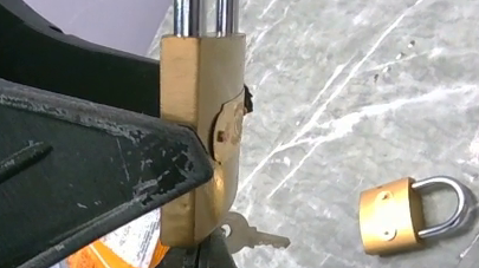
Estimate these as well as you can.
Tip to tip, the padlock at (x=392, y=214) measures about 57 mm.
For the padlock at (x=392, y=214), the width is 36 mm.
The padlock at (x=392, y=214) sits 244 mm from the camera.
